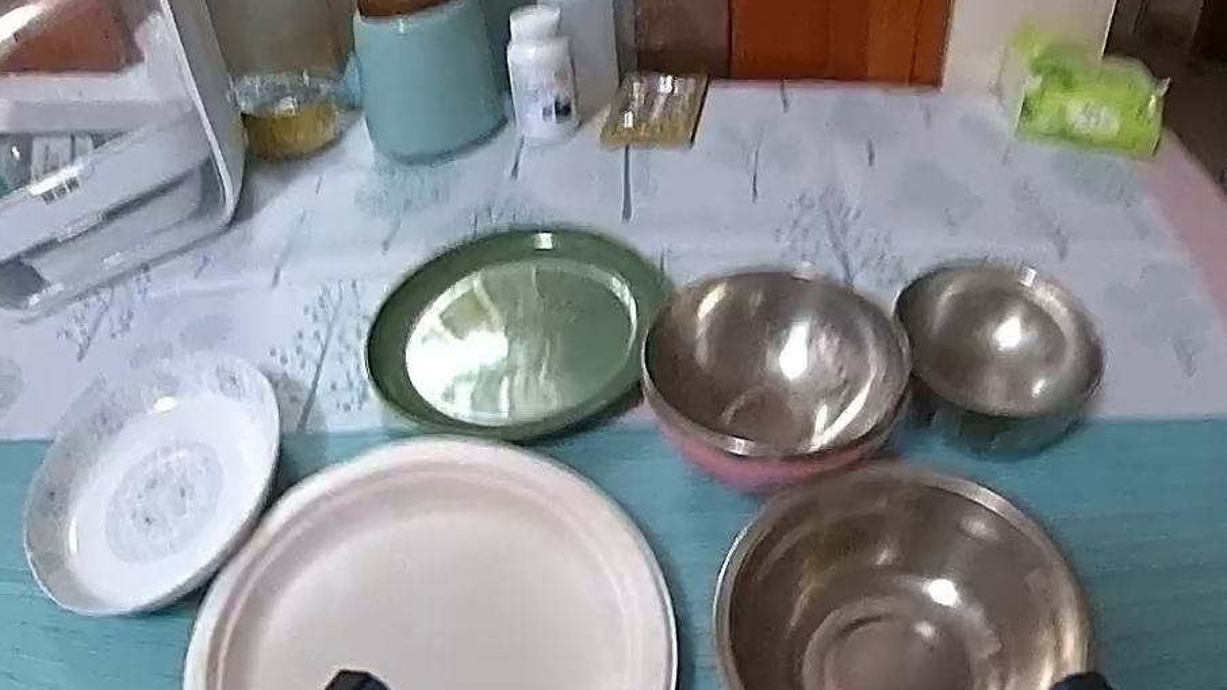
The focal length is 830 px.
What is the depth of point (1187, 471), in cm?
40.7
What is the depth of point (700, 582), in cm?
36.8
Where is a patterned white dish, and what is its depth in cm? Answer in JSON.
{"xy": [156, 480], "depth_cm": 39.1}
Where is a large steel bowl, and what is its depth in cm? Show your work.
Location: (765, 364)
Edge pixels: (643, 365), (909, 365)
Size in pixels = 909 − 643 = 266 px
True size ≈ 12.0 cm
Depth = focal length × true size ÷ size in pixels = 830 × 12.0 ÷ 266 = 37.4 cm
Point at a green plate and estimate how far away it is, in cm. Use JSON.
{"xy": [516, 334], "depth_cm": 46.2}
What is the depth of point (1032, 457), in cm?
41.2
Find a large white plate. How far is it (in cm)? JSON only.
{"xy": [479, 578], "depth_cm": 36.8}
